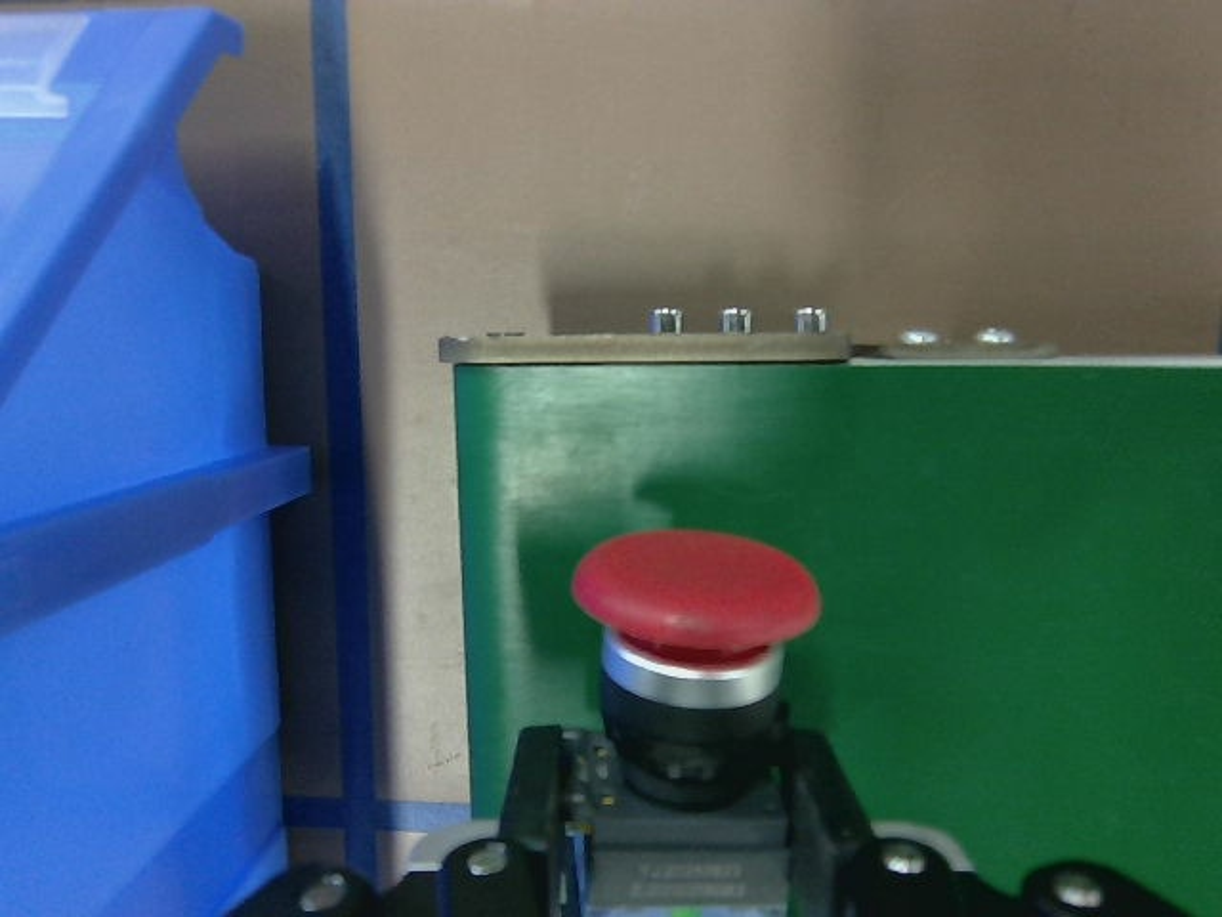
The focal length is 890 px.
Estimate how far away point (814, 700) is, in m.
0.183
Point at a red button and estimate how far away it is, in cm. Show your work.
Position in the image: (680, 591)
Endpoints: (573, 593), (818, 593)
Size in pixels = 818 - 573 = 245 px
Real size: about 3.9 cm
Depth = focal length * real size / size in pixels = 890 * 3.9 / 245 = 14.2 cm
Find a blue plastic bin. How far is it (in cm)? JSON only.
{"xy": [142, 478], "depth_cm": 18.2}
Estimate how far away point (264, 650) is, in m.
0.252
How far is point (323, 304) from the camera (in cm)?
24.8
